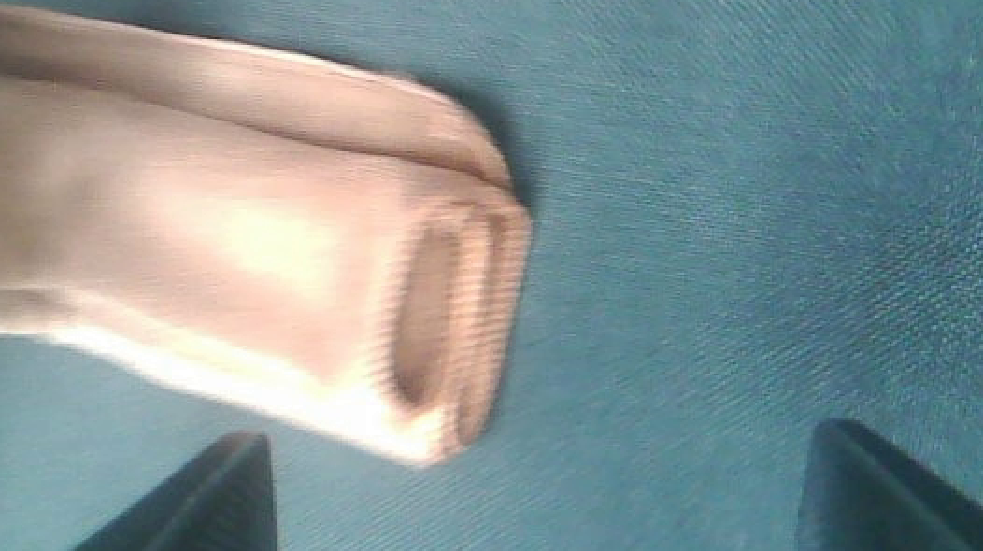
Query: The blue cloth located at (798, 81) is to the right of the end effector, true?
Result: yes
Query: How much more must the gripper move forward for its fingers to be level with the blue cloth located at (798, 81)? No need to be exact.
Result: Close to 0.13 m.
